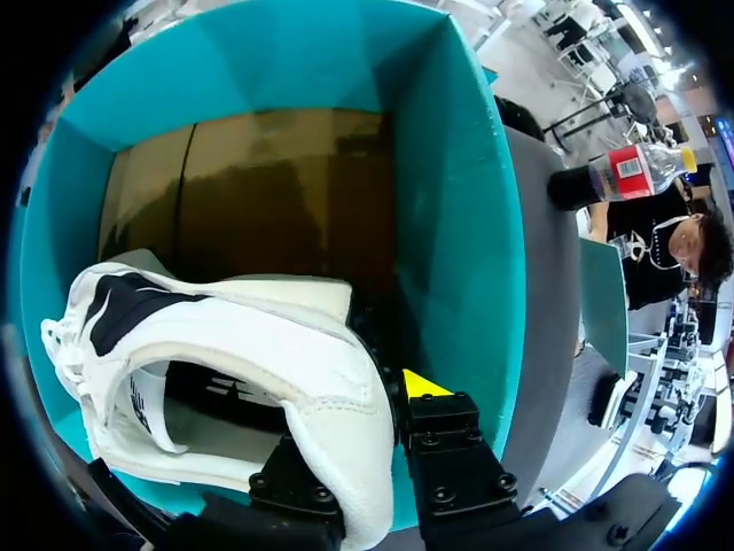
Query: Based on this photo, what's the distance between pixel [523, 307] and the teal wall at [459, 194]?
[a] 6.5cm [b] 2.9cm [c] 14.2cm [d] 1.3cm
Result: a
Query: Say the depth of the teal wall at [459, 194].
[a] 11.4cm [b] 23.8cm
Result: a
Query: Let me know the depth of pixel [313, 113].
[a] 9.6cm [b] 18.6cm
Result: b
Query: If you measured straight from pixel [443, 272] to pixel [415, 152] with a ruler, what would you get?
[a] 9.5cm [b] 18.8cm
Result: a
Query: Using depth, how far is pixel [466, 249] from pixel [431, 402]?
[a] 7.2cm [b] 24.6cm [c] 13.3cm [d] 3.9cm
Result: a
